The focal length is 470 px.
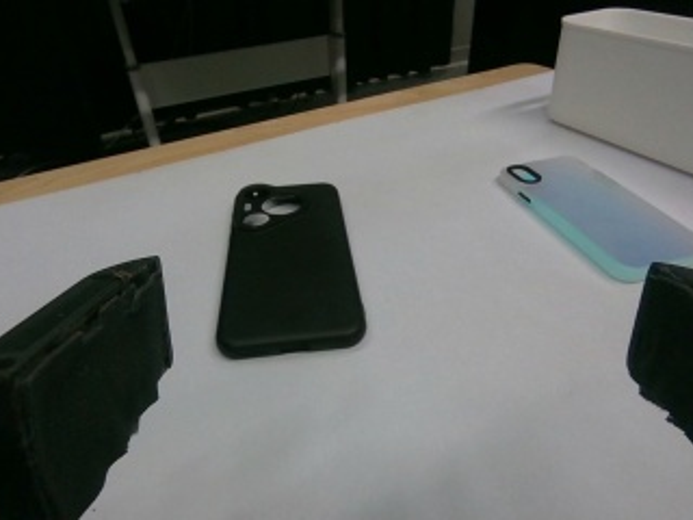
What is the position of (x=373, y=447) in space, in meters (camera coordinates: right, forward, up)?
(0.012, 0.199, -0.079)

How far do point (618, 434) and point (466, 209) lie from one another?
0.189 metres

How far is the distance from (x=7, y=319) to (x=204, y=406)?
0.462 ft

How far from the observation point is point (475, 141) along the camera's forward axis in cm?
44.4

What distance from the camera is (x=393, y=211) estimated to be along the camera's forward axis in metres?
0.349

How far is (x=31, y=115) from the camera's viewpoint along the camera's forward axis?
5.186 feet

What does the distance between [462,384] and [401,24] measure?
2.553 metres

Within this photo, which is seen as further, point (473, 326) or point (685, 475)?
point (473, 326)

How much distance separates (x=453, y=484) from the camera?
185 mm

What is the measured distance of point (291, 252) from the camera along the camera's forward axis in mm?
294

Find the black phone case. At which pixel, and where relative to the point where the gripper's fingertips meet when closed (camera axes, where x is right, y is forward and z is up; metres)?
(291,265), offset (-0.045, 0.171, 0.004)

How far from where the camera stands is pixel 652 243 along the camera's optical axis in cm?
29.7

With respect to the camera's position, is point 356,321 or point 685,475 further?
point 356,321

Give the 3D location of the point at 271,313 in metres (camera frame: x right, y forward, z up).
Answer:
(-0.040, 0.252, -0.028)

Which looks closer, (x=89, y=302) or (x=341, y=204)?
(x=89, y=302)

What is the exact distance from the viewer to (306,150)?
435 mm

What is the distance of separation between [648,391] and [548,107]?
49.8cm

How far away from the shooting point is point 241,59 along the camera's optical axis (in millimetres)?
1690
